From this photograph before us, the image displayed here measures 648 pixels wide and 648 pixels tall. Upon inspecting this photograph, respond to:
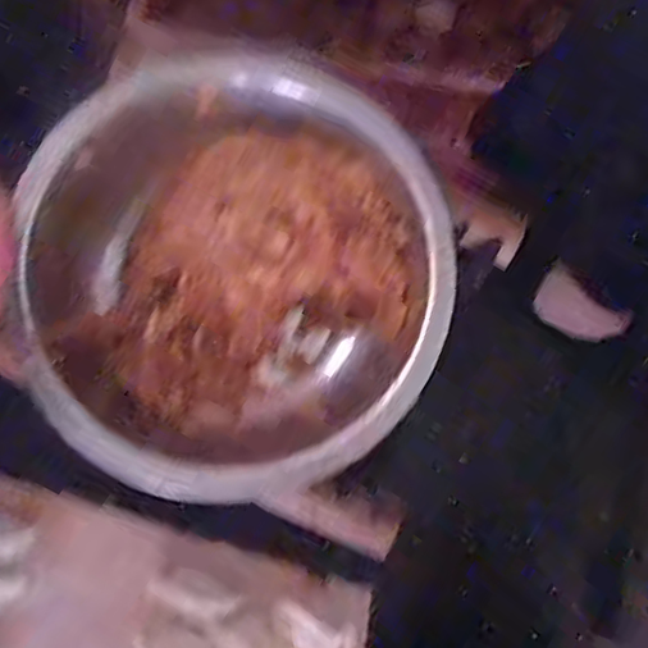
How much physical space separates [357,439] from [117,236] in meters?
0.20

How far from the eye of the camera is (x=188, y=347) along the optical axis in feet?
1.62

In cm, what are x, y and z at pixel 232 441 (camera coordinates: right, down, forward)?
(-5.7, 7.2, 48.6)

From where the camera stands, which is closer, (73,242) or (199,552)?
(73,242)

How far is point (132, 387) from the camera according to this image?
472mm

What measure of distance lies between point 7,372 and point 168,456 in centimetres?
10.5

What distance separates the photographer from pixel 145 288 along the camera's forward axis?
1.614 ft

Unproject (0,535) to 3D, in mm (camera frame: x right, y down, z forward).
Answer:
(-215, 139, 522)

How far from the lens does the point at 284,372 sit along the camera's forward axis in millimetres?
528

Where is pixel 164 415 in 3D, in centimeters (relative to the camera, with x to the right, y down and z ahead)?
(-9.8, 5.5, 47.6)

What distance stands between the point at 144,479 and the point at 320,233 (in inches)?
7.29

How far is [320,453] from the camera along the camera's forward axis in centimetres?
46.2

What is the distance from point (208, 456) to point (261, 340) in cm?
8.5

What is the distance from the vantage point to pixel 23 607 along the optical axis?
1.702 feet

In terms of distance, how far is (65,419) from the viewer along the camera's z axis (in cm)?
44.5

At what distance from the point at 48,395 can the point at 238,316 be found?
0.13m

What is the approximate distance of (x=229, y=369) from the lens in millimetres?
501

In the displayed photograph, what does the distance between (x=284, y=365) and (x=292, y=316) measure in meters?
0.03

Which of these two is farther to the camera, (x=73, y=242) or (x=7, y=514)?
(x=7, y=514)

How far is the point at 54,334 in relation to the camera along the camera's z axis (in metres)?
0.46

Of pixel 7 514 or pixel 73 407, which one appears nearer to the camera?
pixel 73 407
